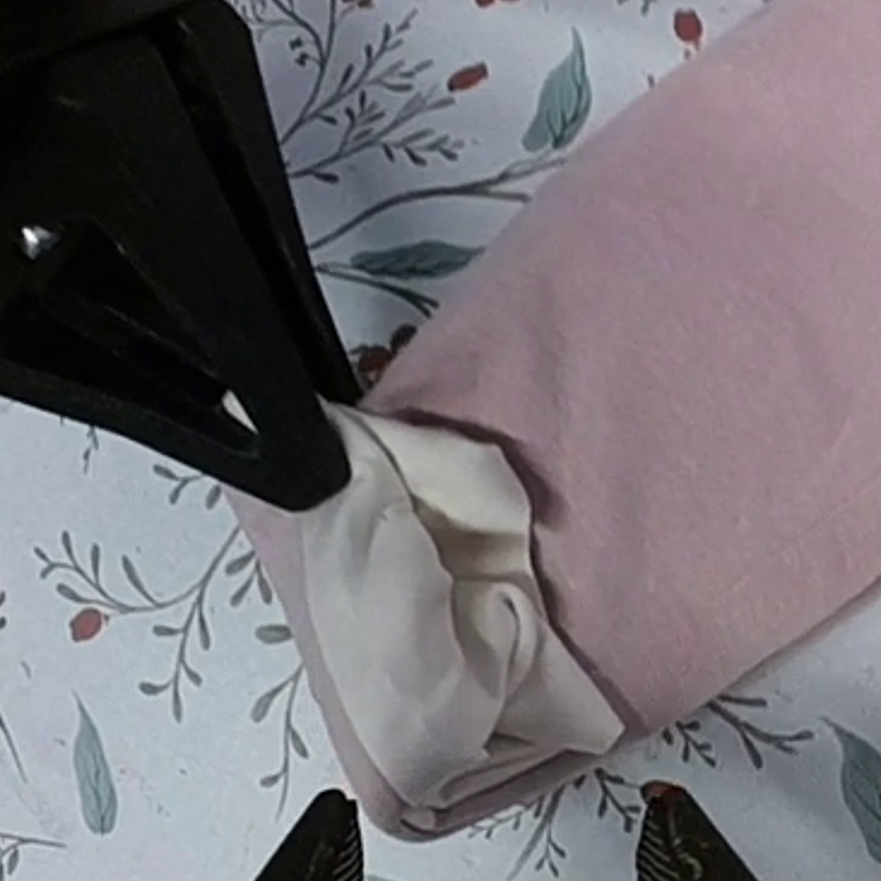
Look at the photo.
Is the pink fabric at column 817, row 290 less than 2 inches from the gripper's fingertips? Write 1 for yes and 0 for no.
0
